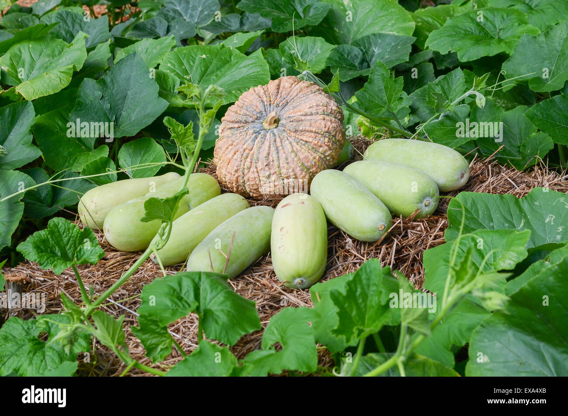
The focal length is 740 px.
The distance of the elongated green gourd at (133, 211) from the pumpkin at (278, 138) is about 36 cm.
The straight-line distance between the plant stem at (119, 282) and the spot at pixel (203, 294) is 19 cm.
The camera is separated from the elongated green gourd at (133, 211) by 154 cm.
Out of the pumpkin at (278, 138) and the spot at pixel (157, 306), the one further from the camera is the pumpkin at (278, 138).
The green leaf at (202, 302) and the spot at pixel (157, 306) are 8 cm apart.
